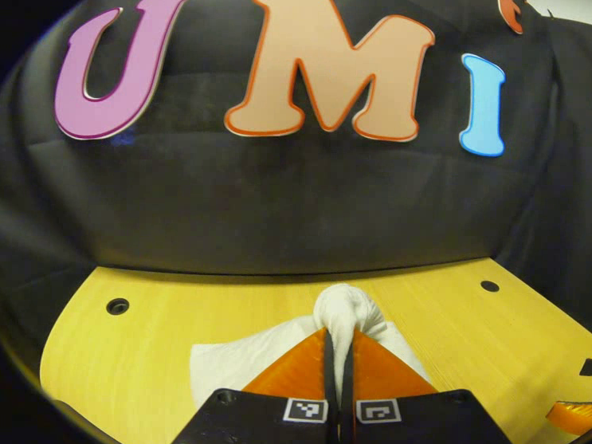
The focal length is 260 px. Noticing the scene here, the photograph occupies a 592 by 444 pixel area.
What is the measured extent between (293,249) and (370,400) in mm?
395

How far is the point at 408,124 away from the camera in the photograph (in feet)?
1.175

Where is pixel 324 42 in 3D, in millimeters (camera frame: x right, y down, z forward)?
(25, -288, 276)

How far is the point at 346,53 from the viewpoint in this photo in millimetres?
287

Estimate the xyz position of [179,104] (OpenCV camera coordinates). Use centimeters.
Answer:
(-17.5, -18.6, 30.3)

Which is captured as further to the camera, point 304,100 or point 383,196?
point 383,196

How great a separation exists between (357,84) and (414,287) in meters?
0.470

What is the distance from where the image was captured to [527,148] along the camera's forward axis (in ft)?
1.348

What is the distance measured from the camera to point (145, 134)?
0.317 m

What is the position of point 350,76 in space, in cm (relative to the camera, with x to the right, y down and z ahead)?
(6.8, -23.9, 30.8)

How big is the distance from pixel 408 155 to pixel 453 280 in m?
0.374

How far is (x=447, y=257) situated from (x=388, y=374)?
557 mm

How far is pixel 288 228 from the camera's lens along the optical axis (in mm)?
434

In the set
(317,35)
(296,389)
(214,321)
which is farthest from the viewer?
(214,321)

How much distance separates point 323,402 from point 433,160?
0.454 m

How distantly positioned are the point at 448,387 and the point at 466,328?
0.531 feet

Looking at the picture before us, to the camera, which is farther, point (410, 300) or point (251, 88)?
point (410, 300)

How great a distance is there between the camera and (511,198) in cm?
47.8

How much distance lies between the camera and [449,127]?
366 mm

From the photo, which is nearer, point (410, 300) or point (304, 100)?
point (304, 100)

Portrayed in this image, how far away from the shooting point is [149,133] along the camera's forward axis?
318mm

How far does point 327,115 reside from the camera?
34.0cm

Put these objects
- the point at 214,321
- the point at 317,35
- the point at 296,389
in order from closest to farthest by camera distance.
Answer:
the point at 296,389
the point at 317,35
the point at 214,321
